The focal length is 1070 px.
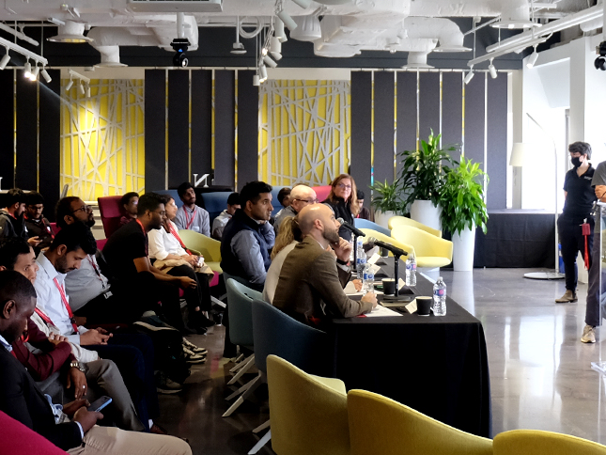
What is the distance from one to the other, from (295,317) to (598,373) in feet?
9.54

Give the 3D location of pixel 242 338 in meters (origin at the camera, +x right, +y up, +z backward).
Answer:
(-0.35, -0.64, -6.16)

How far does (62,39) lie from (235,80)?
4219mm

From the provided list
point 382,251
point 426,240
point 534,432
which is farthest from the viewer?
point 426,240

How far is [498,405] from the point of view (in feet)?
21.2

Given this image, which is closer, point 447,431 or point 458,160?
point 447,431

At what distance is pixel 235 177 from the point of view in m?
17.1

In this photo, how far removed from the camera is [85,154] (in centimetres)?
1743

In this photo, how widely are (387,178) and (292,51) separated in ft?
8.36

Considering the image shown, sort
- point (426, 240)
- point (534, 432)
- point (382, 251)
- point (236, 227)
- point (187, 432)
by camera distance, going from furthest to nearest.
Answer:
point (426, 240), point (382, 251), point (236, 227), point (187, 432), point (534, 432)

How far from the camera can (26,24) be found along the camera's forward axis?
16426 mm

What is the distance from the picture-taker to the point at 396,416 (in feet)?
10.8

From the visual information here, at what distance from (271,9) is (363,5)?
109cm

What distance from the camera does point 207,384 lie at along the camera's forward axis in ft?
22.4

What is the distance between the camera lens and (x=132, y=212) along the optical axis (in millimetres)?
10703

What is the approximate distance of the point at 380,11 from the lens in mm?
10752

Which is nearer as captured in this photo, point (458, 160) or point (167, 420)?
point (167, 420)

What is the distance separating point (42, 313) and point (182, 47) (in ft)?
23.3

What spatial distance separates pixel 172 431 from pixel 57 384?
1.44m

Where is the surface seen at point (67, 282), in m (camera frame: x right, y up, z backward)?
(-1.50, -0.35, -6.68)

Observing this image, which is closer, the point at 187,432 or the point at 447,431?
the point at 447,431

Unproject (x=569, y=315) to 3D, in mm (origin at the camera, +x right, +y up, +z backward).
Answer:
(2469, -829, -10259)

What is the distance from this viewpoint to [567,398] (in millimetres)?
6701
